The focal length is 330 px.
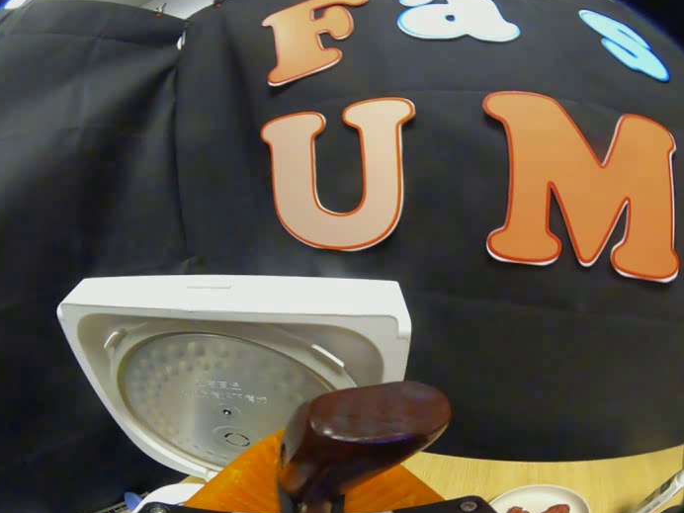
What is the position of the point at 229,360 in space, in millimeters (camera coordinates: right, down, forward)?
(-65, 68, 167)

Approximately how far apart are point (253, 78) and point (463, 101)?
497 millimetres

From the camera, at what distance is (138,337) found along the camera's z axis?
0.511 feet

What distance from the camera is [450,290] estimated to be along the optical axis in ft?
1.705

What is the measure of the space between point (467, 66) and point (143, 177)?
0.777 meters

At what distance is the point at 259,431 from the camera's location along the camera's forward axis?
0.196 metres

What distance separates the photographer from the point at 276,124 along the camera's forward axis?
0.632 metres

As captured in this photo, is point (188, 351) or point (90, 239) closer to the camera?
point (188, 351)

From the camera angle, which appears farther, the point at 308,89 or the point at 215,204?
the point at 215,204

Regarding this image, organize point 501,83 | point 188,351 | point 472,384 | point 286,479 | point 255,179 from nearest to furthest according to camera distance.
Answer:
point 286,479 → point 188,351 → point 501,83 → point 472,384 → point 255,179

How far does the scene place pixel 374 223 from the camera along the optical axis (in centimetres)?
56.7

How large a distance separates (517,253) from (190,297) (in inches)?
18.74

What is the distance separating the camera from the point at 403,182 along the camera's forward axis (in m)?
0.531

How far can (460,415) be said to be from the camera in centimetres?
52.9

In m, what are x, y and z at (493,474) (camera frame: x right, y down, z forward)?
(0.284, 0.415, 0.378)

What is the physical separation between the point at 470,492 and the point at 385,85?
2.668 ft

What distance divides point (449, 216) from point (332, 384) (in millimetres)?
412

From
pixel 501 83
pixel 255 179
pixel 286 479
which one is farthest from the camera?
pixel 255 179

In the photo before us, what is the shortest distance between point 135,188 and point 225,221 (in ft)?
0.849

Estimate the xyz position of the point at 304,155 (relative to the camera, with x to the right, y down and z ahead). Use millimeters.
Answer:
(-70, -233, 612)

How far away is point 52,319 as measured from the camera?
0.429m

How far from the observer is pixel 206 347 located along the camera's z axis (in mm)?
162

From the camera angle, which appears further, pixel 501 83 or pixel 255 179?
pixel 255 179
